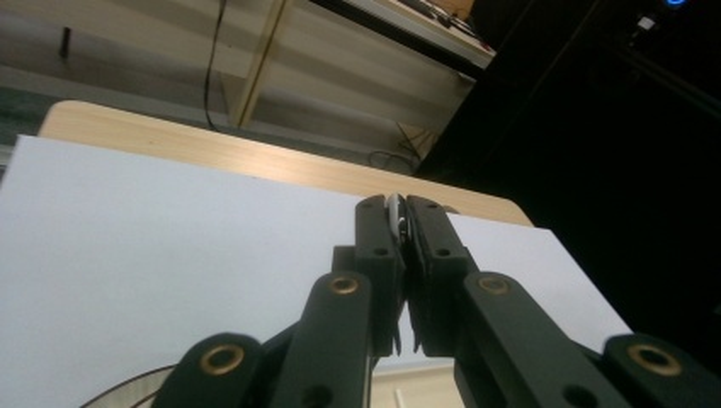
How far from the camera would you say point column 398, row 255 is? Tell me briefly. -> 0.09 meters, roughly.
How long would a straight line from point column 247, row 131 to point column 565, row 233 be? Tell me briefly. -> 1.38 meters
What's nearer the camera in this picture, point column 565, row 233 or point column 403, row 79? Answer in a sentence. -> Pretty sure it's point column 565, row 233.
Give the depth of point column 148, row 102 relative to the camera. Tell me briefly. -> Roughly 1.42 meters from the viewpoint.
